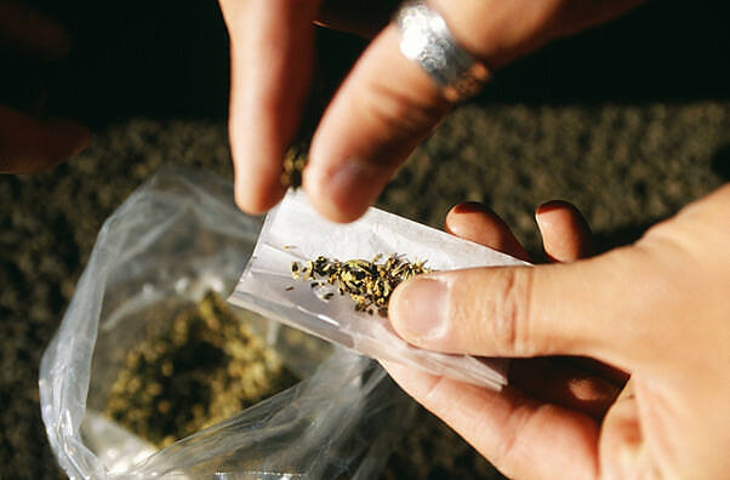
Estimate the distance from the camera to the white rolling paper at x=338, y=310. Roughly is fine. around 19 centimeters
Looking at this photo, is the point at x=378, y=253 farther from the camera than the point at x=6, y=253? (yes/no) no
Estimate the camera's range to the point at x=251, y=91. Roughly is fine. around 16 centimeters
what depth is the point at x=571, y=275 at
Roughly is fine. around 16 centimeters
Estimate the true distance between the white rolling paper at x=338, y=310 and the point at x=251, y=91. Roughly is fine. around 6 centimeters
